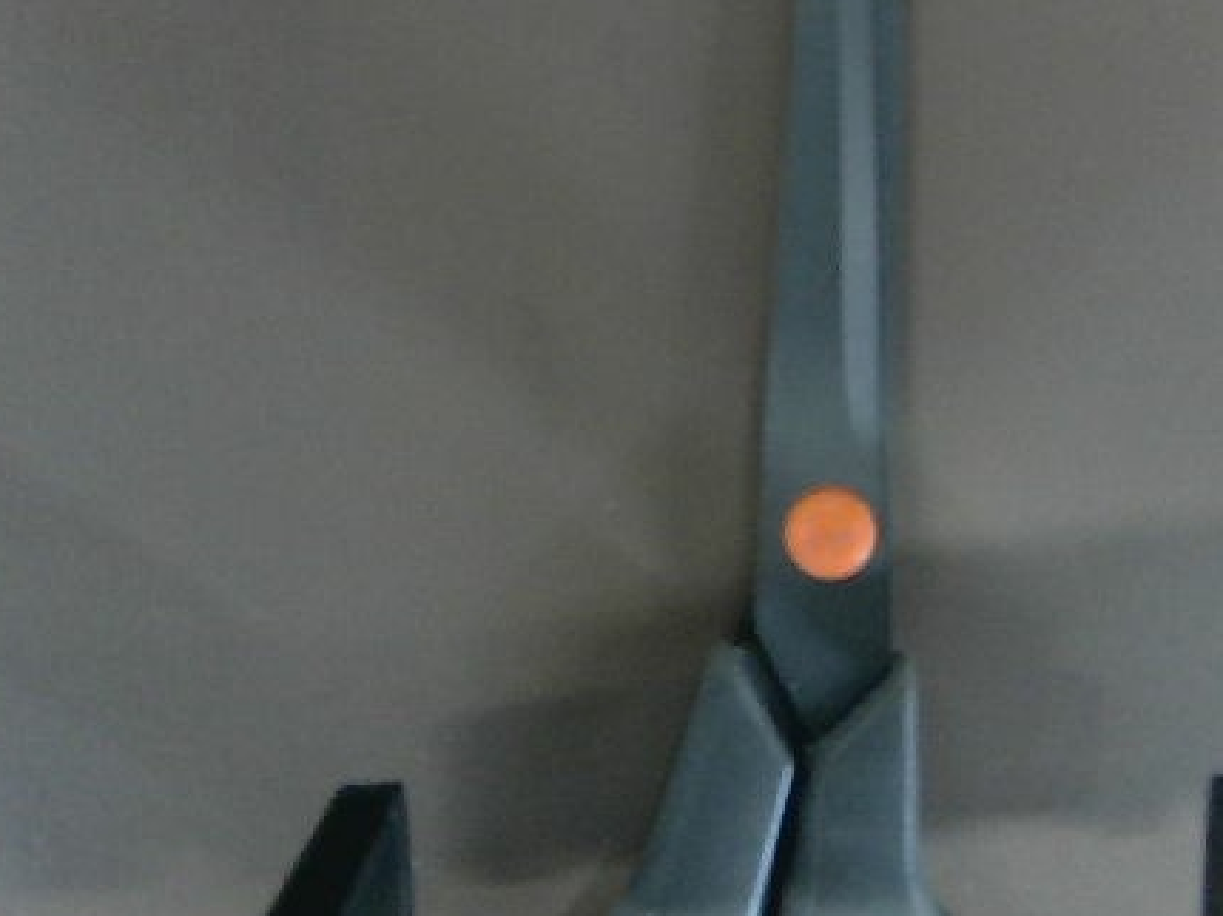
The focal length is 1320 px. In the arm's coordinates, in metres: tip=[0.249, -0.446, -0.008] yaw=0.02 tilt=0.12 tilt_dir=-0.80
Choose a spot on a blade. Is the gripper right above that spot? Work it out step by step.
Blade: at (823, 630)
Going straight down, the gripper lands at: (798, 815)
Gap right in the picture ≈ 0.002 m
Gap up in the picture ≈ 0.028 m
Picture right, in the arm's axes = (cos(yaw), sin(yaw)) = (cos(0.02), sin(0.02)) = (1.000, 0.020)
Picture up, in the arm's axes = (-sin(yaw), cos(yaw)) = (-0.020, 1.000)
Move = gap right × picture right + gap up × picture up = 0.002 × (1.000, 0.020) + 0.028 × (-0.020, 1.000) = (0.001, 0.028) m
New position = tip + move = (0.249, -0.446) + (0.001, 0.028) = (0.250, -0.418) m
Length of the move = √(0.001² + 0.028²) = 0.028 m
Lined up (within 0.02 m)? 0.028 ≥ 0.02, so no
